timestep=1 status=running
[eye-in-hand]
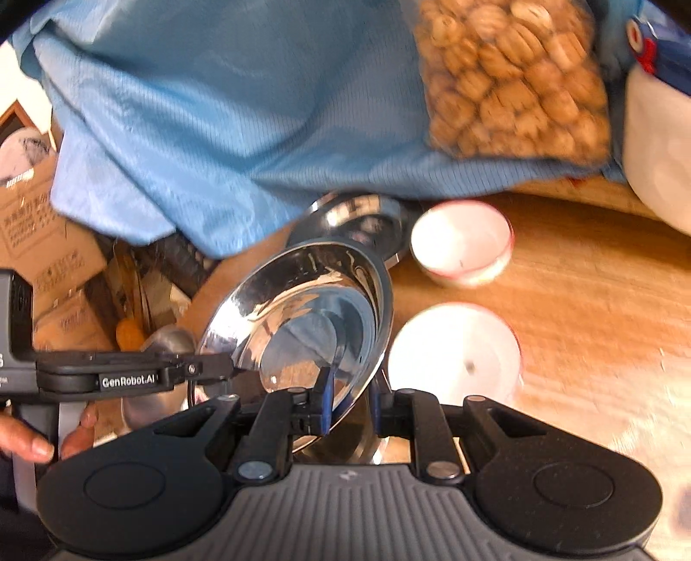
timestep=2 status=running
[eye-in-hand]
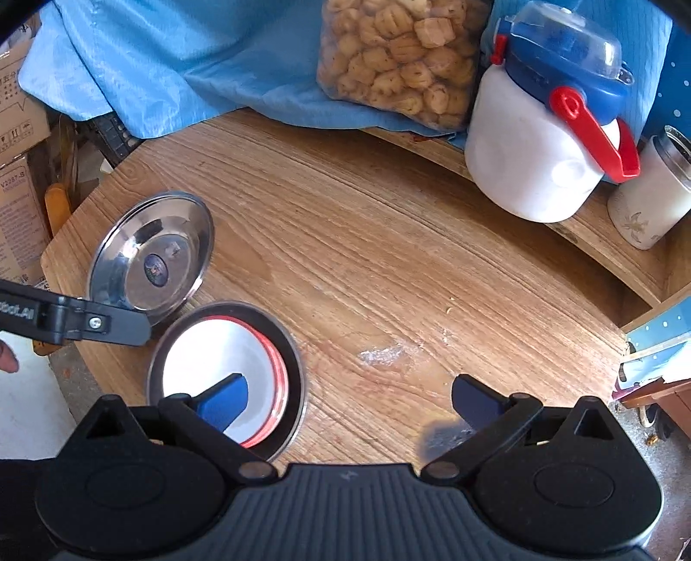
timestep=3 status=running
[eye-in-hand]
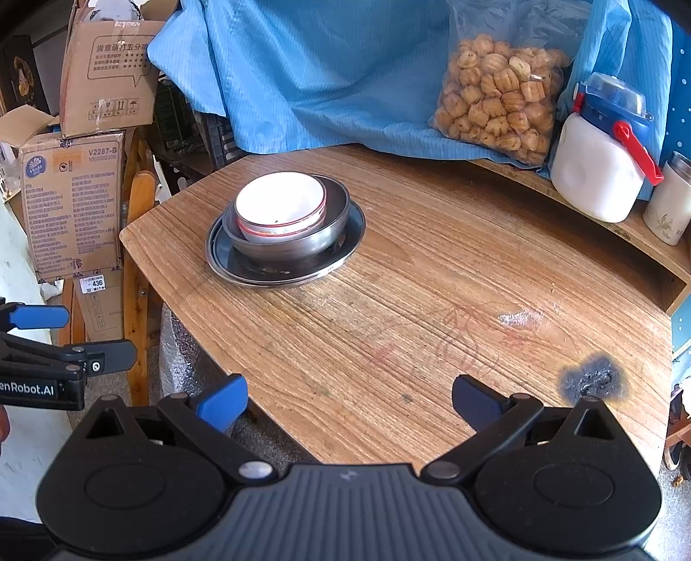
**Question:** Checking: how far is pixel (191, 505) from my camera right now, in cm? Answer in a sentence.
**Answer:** I'd say 4.2 centimeters.

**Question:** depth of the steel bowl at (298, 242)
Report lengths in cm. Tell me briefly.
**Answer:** About 25.8 centimeters.

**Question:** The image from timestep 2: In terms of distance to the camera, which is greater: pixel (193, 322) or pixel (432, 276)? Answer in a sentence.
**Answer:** Pixel (432, 276) lies farther out.

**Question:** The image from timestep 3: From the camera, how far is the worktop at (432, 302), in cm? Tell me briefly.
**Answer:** 28.8 centimeters, roughly.

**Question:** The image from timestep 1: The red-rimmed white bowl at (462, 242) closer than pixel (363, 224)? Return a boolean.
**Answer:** true

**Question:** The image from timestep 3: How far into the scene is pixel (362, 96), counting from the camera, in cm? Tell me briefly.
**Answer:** 45.1 centimeters, roughly.

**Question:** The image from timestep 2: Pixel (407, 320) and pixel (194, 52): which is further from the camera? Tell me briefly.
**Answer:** Probably pixel (194, 52).

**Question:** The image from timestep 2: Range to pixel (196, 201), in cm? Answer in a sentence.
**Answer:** It's 28.3 centimeters away.

